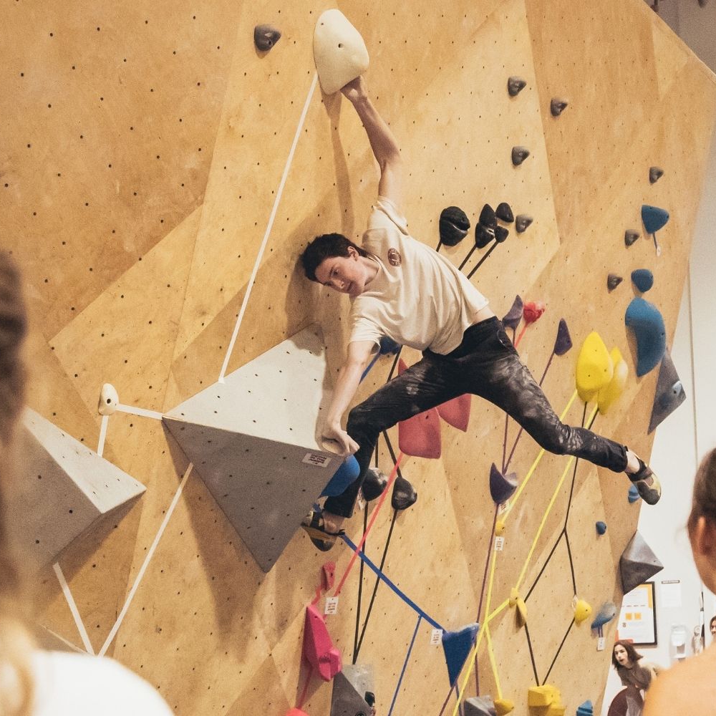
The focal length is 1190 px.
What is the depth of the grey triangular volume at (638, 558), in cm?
546.5
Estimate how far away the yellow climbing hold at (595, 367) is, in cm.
473.4
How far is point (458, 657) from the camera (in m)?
4.148
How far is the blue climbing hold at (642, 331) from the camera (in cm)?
517.2
